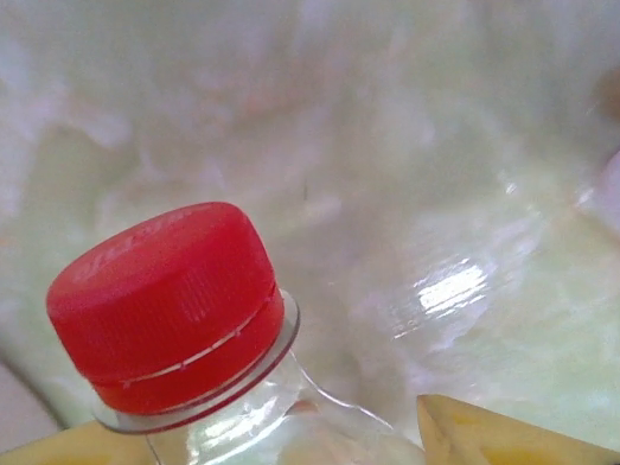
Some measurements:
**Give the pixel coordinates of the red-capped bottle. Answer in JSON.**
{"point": [166, 311]}

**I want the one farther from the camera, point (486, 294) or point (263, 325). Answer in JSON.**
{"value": "point (486, 294)"}

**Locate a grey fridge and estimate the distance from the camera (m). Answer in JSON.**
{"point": null, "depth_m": null}

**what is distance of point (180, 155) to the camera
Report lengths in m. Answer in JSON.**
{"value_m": 0.135}

